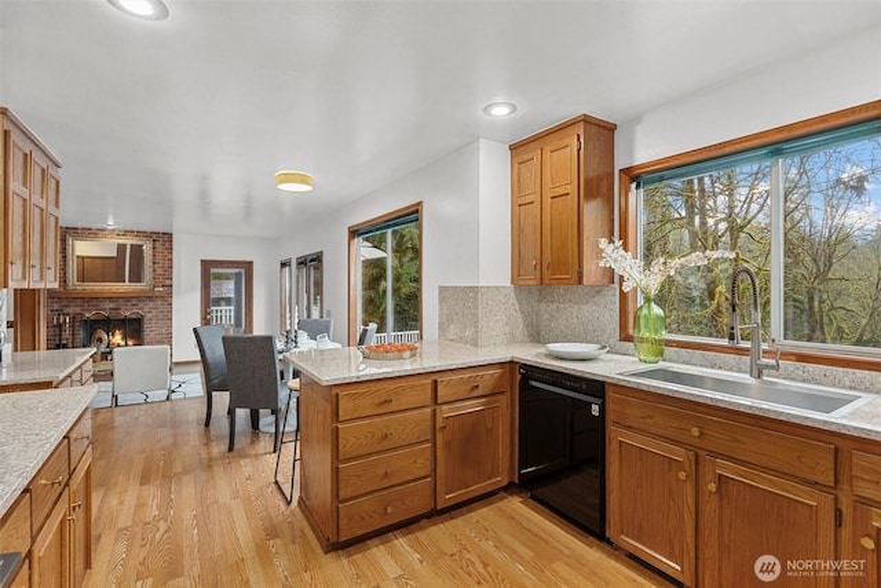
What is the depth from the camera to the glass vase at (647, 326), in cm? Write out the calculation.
Edge pixels: (649, 296), (649, 363)
Physical span parallel to the image plane ≈ 37.6 cm
Span in pixels = 363 − 296 = 67 px
Focal length ≈ 440 px
Depth = focal length × physical span ÷ span in pixels = 440 × 37.6 ÷ 67 = 246.9 cm
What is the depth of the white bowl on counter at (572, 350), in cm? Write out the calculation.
Edge pixels: (544, 350), (608, 350)
Physical span parallel to the image plane ≈ 38.1 cm
Span in pixels = 608 − 544 = 64 px
Depth = focal length × physical span ÷ span in pixels = 440 × 38.1 ÷ 64 = 261.9 cm
